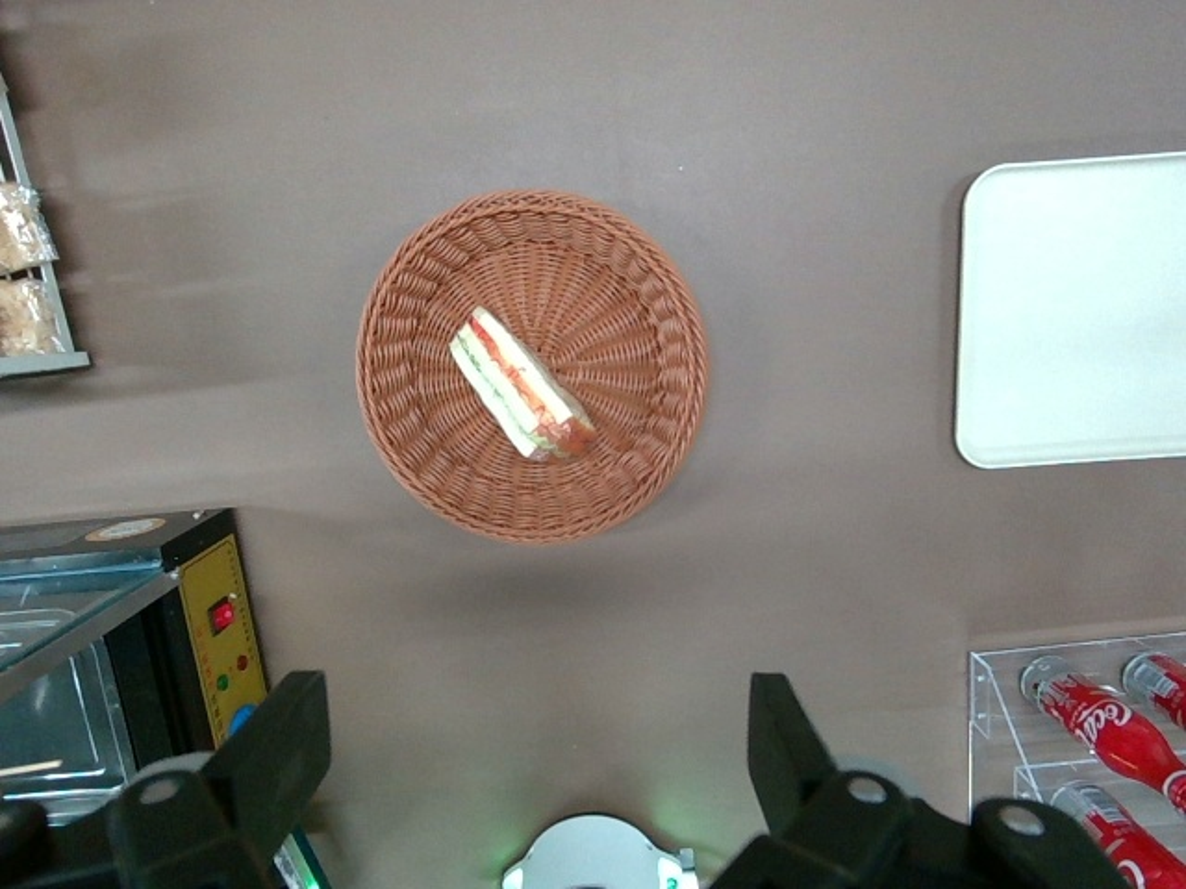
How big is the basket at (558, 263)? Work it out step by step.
Real size ≈ 28.9 cm
Edges: (530, 191), (530, 541)
Size in the image = 541 − 191 = 350 px
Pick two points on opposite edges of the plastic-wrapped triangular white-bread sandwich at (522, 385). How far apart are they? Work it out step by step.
Real size ≈ 5.3 cm
Edges: (493, 414), (543, 367)
Size in the image = √((543 − 493)² + (414 − 367)²) = 69 px
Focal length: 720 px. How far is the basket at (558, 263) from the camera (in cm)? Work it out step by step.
Depth = focal length × real size / size in the image = 720 × 28.9 / 350 = 59.5 cm
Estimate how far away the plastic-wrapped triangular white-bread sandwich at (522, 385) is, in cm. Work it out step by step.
Depth = focal length × real size / size in the image = 720 × 5.3 / 69 = 55.3 cm
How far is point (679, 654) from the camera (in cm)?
70.8
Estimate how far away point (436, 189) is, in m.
0.618
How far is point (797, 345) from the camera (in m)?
0.645
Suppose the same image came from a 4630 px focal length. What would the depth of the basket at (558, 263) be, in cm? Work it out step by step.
Depth = focal length × real size / size in the image = 4630 × 28.9 / 350 = 382.3 cm
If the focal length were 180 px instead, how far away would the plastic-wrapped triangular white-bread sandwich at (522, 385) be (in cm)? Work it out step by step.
Depth = focal length × real size / size in the image = 180 × 5.3 / 69 = 13.8 cm
